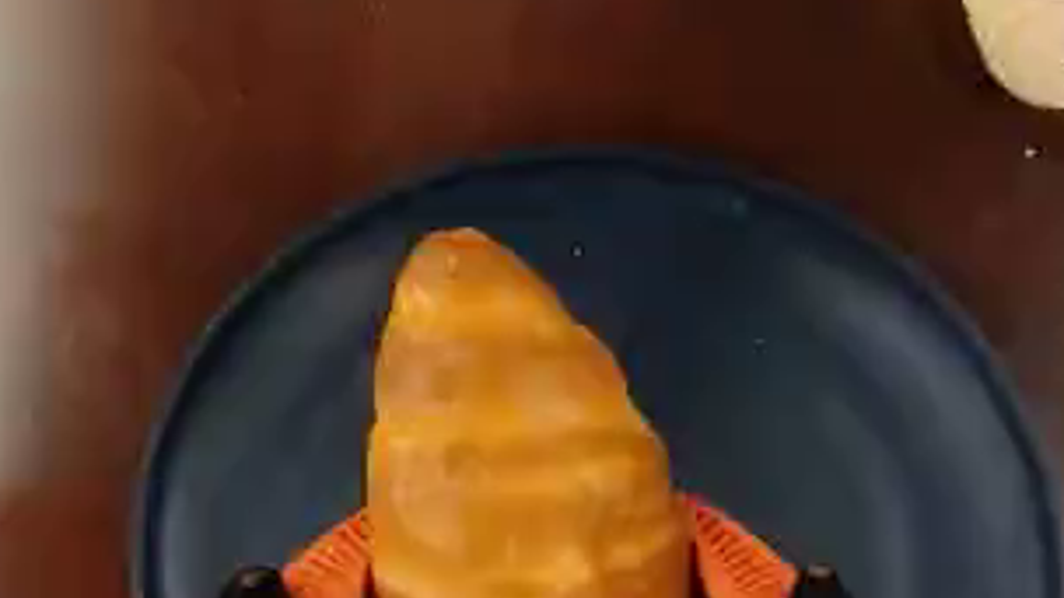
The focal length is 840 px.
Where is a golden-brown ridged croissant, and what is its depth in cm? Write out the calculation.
Pixel: (526, 522)
Edges: (372, 557), (687, 557)
Apparent size = 687 - 372 = 315 px
Physical size ~ 6.2 cm
Distance from the camera = focal length * physical size / apparent size = 840 * 6.2 / 315 = 16.5 cm
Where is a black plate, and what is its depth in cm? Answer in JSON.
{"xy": [831, 403], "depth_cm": 22.0}
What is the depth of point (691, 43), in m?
0.207
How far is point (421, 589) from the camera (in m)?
0.156
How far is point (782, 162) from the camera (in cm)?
21.2
